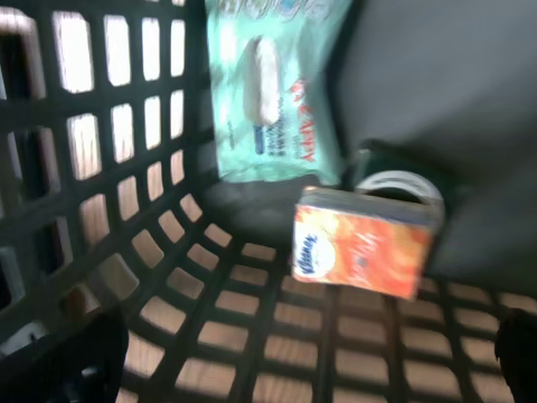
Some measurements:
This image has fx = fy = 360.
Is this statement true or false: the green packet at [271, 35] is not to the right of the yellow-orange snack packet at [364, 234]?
true
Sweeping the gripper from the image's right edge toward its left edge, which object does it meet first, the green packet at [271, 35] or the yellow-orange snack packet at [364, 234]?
the yellow-orange snack packet
